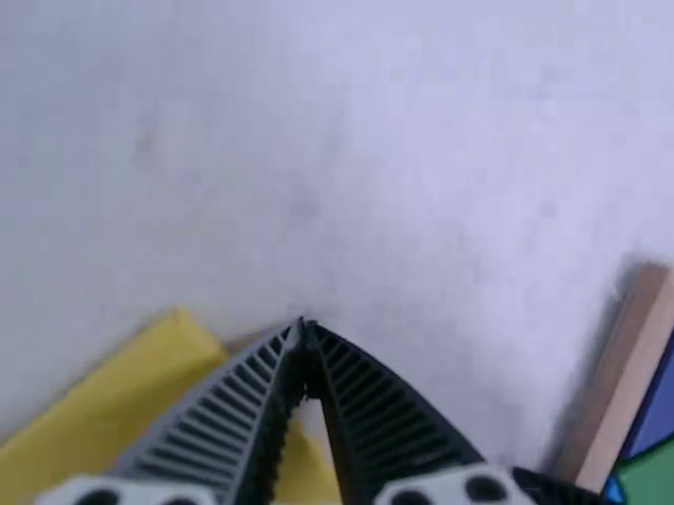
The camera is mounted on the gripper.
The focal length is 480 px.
**camera to the yellow triangle at (x=117, y=400) distance pls
Tell me briefly.**
From where the picture was taken, the yellow triangle at (x=117, y=400) is about 128 millimetres away.

**From the spot at (x=316, y=407), how far is the yellow triangle at (x=117, y=400)? Tell me briefly.**
The spot at (x=316, y=407) and the yellow triangle at (x=117, y=400) sit about 54 millimetres from each other.

**I want to know how far the spot at (x=612, y=102) is from the camera. Tell me briefly.**
In camera coordinates, the spot at (x=612, y=102) has a depth of 147 millimetres.

**I need to know: is the spot at (x=213, y=238) over 200 millimetres from the camera? (yes/no)**
no

